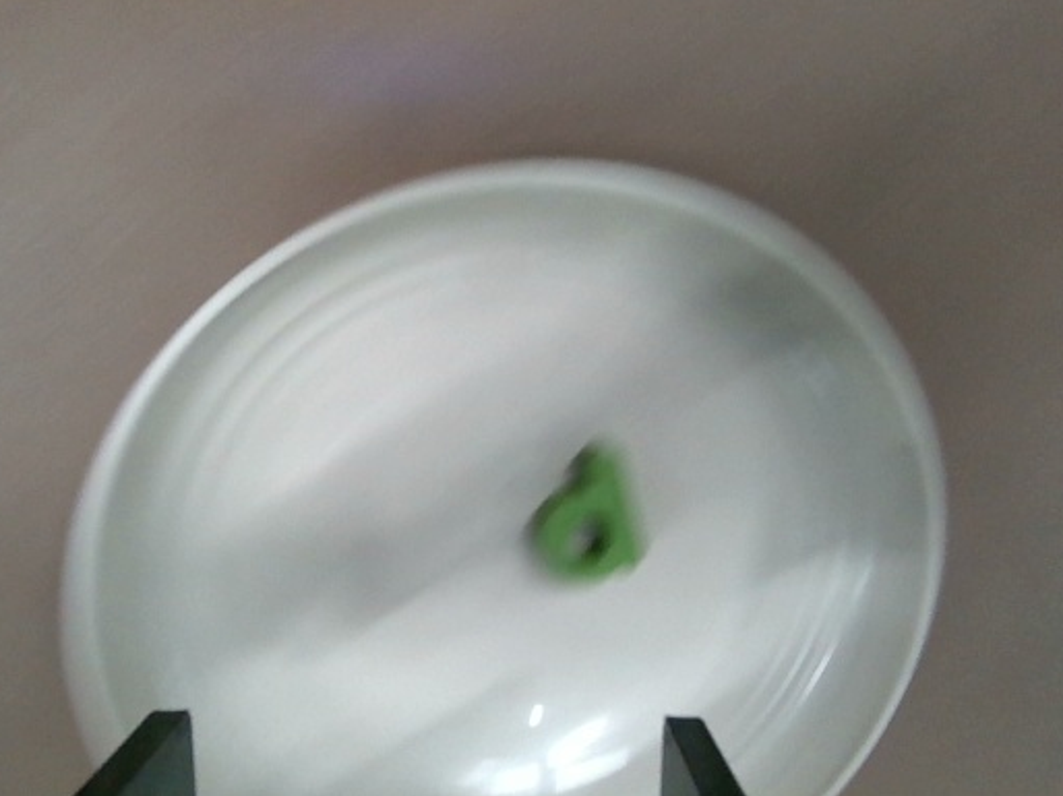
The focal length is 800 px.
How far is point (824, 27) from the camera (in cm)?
17.5
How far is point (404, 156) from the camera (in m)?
0.172
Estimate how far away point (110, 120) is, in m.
0.163
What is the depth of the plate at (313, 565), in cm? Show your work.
Physical size ≈ 19.5 cm
Edges: (69, 548), (942, 548)
Size in pixels = 942 - 69 = 873 px
Distance = focal length * physical size / size in pixels = 800 * 19.5 / 873 = 17.9 cm
